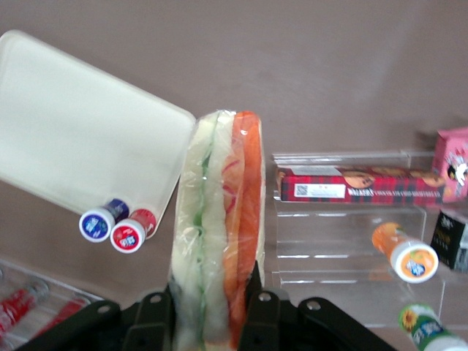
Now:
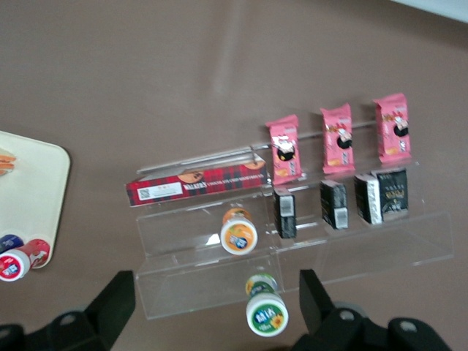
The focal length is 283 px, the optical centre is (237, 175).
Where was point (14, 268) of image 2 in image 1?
[132, 239]
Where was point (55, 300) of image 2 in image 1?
[149, 274]
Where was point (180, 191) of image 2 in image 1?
[342, 195]
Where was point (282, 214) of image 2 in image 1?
[461, 244]
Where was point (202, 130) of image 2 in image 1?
[351, 124]
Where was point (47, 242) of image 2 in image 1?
[154, 214]
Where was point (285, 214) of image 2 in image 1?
[464, 245]
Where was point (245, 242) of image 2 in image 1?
[422, 270]
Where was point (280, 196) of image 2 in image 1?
[465, 224]
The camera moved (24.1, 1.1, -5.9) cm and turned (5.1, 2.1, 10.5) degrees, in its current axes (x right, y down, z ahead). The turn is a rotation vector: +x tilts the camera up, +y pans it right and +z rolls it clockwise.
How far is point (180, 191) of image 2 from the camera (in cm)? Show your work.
Match in image 1: (342, 195)
Lens distortion: small
Without the rotation = (342, 195) rotated by (-5.1, -2.1, -10.5) degrees = (335, 201)
Shift in x = 335 - 180 = 155 px
Pixels from centre = 335 - 237 = 98 px
Depth = (focal length · move right - pixels from centre · move ahead) / shift = (283 · 24.1 - 98 · (-5.9)) / 155 = (6820.3 - (-578.2)) / 155 = 7398.5 / 155 = 47.7 cm
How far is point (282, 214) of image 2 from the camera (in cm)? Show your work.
Match in image 1: (461, 244)
Lens distortion: small
Without the rotation = (461, 244) rotated by (-5.1, -2.1, -10.5) degrees = (460, 228)
Shift in x = 460 - 282 = 178 px
Pixels from centre = 460 - 237 = 223 px
Depth = (focal length · move right - pixels from centre · move ahead) / shift = (283 · 24.1 - 223 · (-5.9)) / 178 = (6820.3 - (-1315.7)) / 178 = 8136 / 178 = 45.7 cm
